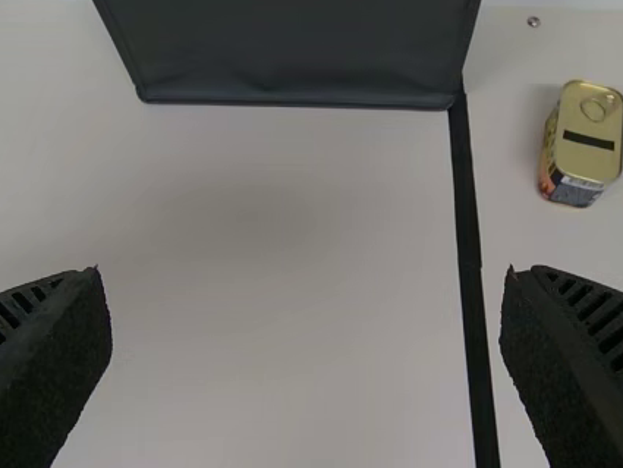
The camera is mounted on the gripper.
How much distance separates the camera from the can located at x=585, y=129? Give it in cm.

Its depth is about 47.5 centimetres.

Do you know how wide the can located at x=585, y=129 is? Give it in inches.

About 2.4 inches.

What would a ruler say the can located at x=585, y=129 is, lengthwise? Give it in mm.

About 107 millimetres, I think.

